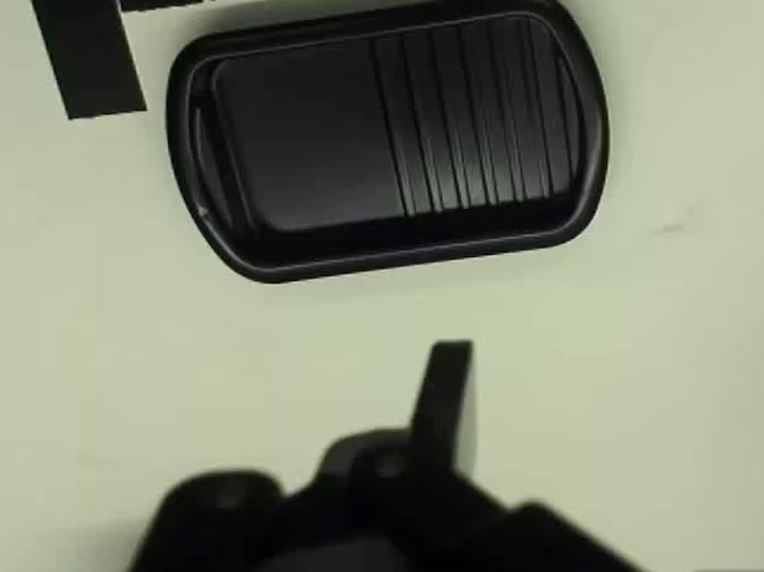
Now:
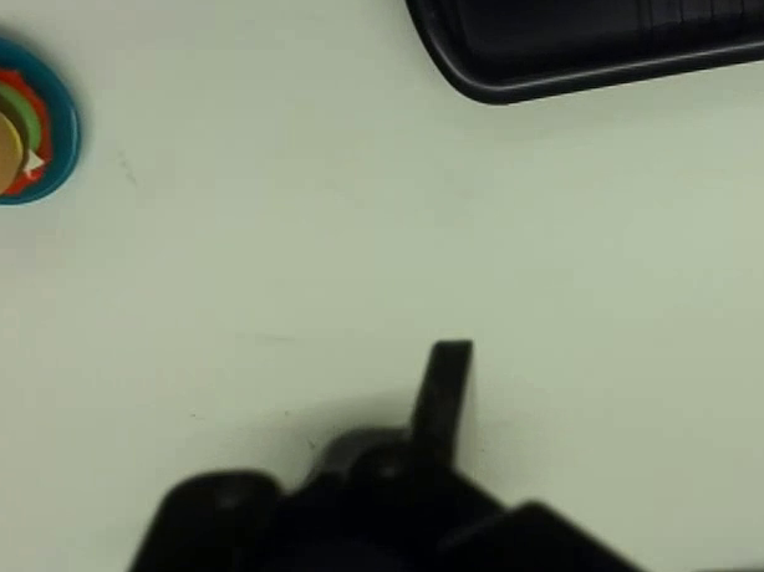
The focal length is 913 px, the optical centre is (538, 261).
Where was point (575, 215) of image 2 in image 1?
[360, 368]
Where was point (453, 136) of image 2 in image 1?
[245, 299]
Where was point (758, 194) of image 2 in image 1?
[525, 356]
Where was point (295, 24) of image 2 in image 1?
[99, 204]
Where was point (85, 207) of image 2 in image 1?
out of view
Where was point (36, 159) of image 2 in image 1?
out of view
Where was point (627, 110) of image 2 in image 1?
[399, 282]
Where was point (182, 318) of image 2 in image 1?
[20, 441]
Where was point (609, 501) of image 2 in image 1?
out of view
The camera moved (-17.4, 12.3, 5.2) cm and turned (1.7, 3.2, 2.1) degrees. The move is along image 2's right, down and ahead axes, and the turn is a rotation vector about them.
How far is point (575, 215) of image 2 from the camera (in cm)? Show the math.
In image 1: (360, 368)
Lens distortion: small
Corrected for the turn = (360, 368) rotated by (-1.7, -3.2, -2.1) degrees = (310, 405)
Disparity in x = 310 - 575 = -265 px
Pixels from centre = 310 - 538 = -228 px
Depth = (focal length · move right - pixels from centre · move ahead) / disparity = (913 · (-17.4) - (-228) · 5.2) / (-265) = (-15886.2 - (-1185.6)) / (-265) = -14700.6 / (-265) = 55.5 cm
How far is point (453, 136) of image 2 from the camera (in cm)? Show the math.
In image 1: (245, 299)
Lens distortion: small
Corrected for the turn = (245, 299) rotated by (-1.7, -3.2, -2.1) degrees = (189, 339)
Disparity in x = 189 - 453 = -264 px
Pixels from centre = 189 - 538 = -349 px
Depth = (focal length · move right - pixels from centre · move ahead) / disparity = (913 · (-17.4) - (-349) · 5.2) / (-264) = (-15886.2 - (-1814.8)) / (-264) = -14071.4 / (-264) = 53.3 cm
